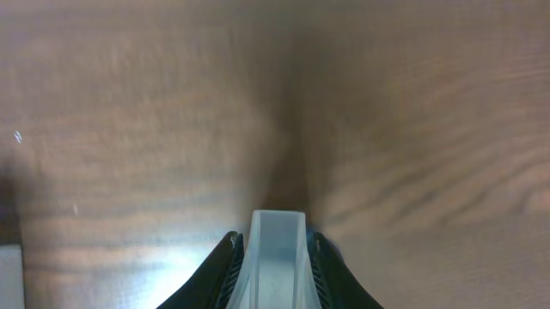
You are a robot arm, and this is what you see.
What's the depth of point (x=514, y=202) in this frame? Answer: That's 23.8 cm.
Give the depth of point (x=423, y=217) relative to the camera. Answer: Close to 23.3 cm.
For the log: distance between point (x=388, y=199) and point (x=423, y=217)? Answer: Approximately 3.4 cm.
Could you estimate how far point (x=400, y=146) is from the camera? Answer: Roughly 23.3 cm.
